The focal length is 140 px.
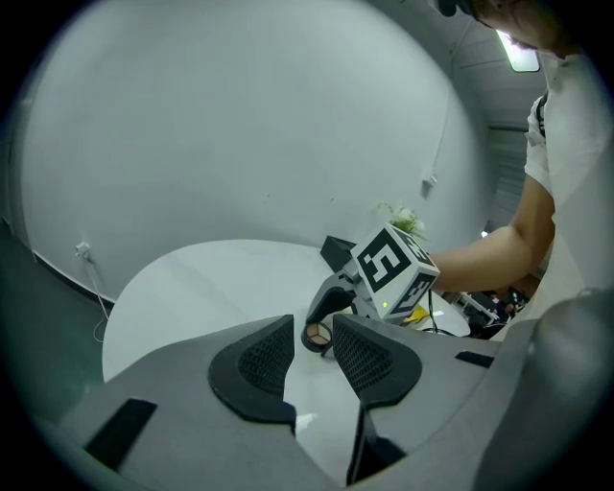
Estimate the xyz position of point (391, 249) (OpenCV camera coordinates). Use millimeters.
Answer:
(82, 5, 134)

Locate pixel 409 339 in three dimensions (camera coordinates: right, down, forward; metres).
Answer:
(0.054, 0.051, 0.062)

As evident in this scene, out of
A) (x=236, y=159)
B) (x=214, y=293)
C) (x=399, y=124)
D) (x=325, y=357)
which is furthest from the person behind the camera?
(x=399, y=124)

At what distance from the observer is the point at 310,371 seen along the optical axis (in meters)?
0.160

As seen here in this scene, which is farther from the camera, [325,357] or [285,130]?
[285,130]

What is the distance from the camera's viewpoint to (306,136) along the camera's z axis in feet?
1.459

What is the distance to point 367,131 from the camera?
0.485 metres

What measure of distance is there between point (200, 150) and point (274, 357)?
59.0 centimetres

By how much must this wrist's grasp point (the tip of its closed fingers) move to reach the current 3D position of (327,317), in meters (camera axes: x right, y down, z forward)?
(0.027, 0.090, 0.158)

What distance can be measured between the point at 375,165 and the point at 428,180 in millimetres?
367

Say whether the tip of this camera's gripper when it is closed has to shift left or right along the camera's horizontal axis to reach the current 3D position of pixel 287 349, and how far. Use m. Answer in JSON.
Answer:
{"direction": "left", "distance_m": 0.025}

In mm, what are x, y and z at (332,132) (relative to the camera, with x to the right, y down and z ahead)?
(84, -419, 459)

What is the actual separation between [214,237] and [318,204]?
16.59 inches

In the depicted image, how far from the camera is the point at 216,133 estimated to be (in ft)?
1.177

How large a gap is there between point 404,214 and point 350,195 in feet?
0.752

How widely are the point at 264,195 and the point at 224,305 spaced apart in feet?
1.312

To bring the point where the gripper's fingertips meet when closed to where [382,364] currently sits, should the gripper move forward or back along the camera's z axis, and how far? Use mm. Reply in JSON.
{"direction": "back", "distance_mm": 54}

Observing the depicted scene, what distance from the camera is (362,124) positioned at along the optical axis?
1.531 ft

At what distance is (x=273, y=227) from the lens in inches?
21.65

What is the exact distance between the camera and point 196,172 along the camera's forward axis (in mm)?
389

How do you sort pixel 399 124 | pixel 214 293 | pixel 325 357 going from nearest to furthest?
pixel 325 357 < pixel 214 293 < pixel 399 124

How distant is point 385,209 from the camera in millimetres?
663

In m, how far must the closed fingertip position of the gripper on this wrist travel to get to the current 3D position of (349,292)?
0.104

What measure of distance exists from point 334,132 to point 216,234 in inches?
23.06

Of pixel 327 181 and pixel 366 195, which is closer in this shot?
pixel 327 181

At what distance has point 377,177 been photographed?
58.5cm

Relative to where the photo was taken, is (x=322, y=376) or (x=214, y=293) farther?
(x=214, y=293)
